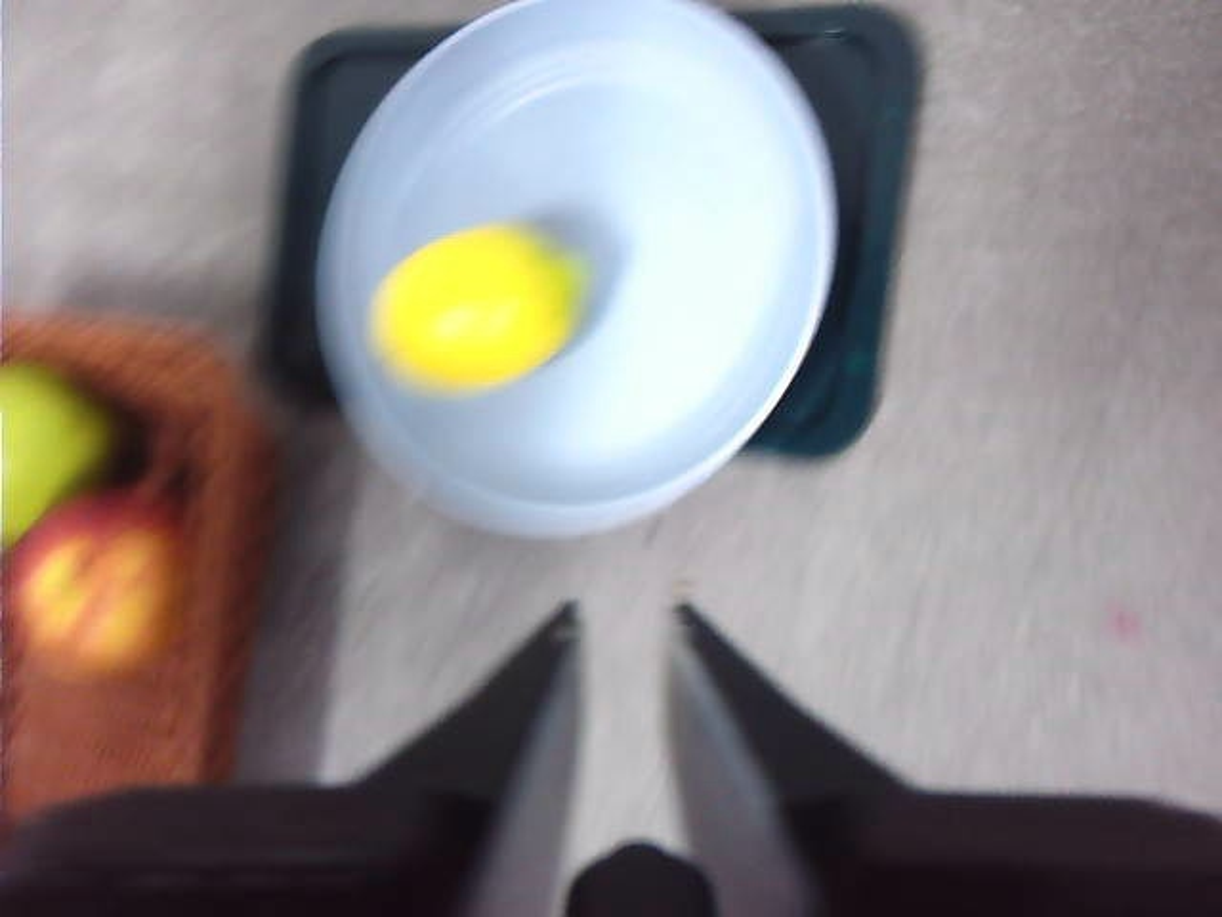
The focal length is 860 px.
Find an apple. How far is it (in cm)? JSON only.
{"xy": [96, 572], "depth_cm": 33.1}
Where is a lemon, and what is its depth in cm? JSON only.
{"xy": [478, 306], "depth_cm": 29.4}
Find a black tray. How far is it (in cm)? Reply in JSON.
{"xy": [850, 56], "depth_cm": 30.5}
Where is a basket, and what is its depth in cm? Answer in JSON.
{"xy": [86, 744], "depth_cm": 41.2}
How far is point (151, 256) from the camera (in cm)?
43.0
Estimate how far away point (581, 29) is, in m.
0.319
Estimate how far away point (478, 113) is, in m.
0.344
